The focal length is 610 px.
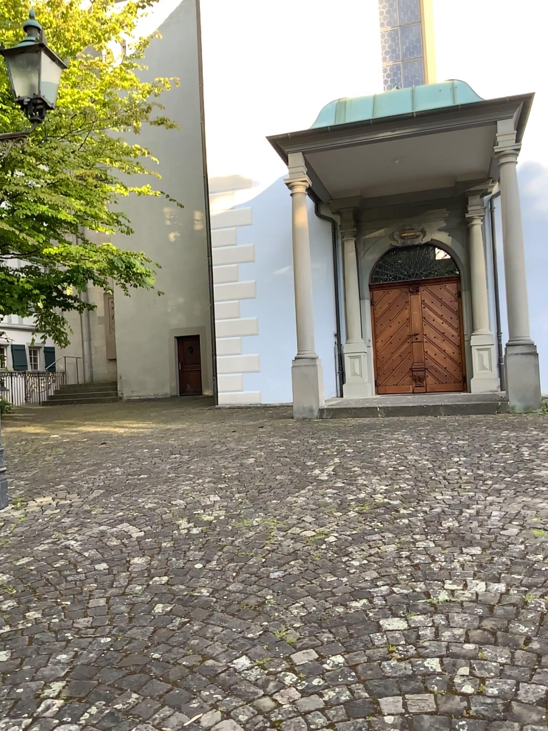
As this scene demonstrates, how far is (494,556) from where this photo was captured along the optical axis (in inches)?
120

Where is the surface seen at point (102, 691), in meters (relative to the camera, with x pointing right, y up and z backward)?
(-0.61, -1.19, -2.17)

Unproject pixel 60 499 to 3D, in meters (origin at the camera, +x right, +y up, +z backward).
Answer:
(-1.75, -1.17, -4.99)

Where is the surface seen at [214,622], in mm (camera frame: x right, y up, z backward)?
(-254, -1142, -2621)

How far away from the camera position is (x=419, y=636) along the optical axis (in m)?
2.35

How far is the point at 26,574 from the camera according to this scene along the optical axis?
3.32 metres

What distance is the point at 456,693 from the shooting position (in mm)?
1992

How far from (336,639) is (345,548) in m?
1.00

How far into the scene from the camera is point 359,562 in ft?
10.3

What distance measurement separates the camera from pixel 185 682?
2189 millimetres

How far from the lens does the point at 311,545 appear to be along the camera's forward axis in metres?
3.47

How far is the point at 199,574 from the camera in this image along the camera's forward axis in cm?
318

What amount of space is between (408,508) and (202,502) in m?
1.53

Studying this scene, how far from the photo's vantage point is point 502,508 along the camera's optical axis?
376cm

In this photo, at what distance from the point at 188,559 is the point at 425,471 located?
219 centimetres
